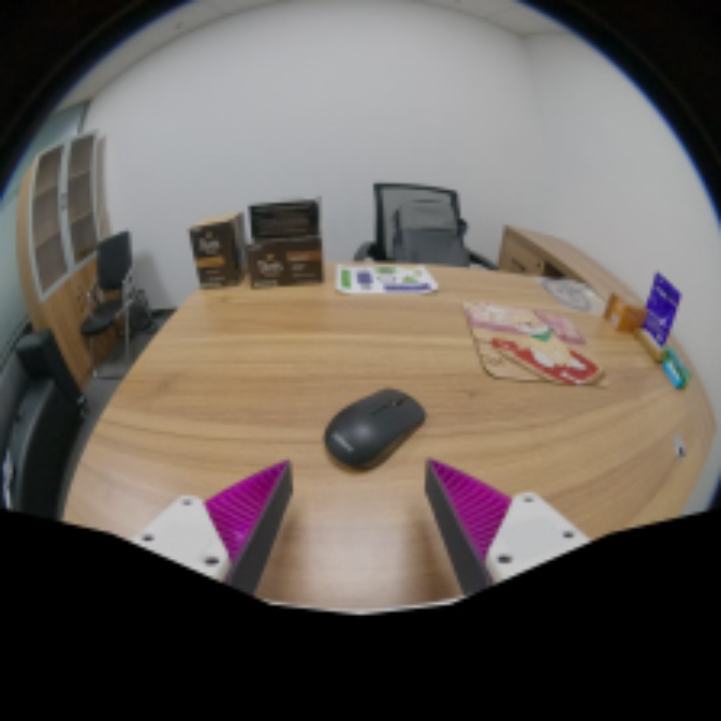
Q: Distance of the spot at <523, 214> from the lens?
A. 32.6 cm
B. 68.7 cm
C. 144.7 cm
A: C. 144.7 cm
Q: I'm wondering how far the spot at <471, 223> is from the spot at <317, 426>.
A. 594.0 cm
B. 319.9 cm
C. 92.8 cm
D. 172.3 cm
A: D. 172.3 cm
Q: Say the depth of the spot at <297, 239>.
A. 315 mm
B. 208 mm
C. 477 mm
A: C. 477 mm
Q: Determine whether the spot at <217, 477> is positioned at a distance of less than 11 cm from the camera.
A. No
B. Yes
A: A. No
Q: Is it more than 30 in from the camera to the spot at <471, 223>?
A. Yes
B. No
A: A. Yes
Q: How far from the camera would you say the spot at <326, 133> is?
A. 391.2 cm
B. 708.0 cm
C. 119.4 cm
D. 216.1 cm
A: C. 119.4 cm
